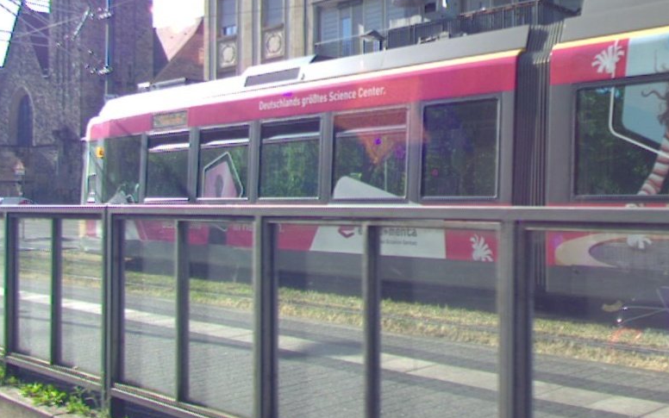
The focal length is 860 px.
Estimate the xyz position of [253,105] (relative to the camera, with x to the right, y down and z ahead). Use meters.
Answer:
(-1.20, -1.57, 13.64)

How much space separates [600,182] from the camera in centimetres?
862

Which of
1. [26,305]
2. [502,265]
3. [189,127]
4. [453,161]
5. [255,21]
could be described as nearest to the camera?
[26,305]

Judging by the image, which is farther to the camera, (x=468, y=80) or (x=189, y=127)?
(x=189, y=127)

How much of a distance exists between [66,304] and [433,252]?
420cm

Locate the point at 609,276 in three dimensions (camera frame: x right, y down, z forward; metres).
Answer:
(2.81, 0.67, 8.50)

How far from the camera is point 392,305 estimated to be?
1087 centimetres

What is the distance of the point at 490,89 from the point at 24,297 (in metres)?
5.39

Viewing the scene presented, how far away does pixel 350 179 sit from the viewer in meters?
13.9

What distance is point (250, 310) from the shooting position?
34.4 ft

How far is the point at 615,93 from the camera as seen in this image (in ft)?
27.9

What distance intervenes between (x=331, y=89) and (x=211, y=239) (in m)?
3.65

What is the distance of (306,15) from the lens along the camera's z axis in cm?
3827

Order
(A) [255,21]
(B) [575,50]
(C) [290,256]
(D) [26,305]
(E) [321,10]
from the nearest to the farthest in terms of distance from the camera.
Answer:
(D) [26,305] < (B) [575,50] < (C) [290,256] < (E) [321,10] < (A) [255,21]

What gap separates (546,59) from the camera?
9.24m

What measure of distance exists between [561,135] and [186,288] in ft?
22.5

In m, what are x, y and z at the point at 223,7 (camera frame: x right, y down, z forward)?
(-5.35, -9.79, 43.99)

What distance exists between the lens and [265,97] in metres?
13.4

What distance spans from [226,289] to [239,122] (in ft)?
8.35

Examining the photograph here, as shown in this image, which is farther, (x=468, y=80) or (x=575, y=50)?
(x=468, y=80)

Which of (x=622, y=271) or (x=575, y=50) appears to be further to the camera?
(x=575, y=50)

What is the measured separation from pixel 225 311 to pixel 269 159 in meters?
3.29

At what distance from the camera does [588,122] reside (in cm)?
883
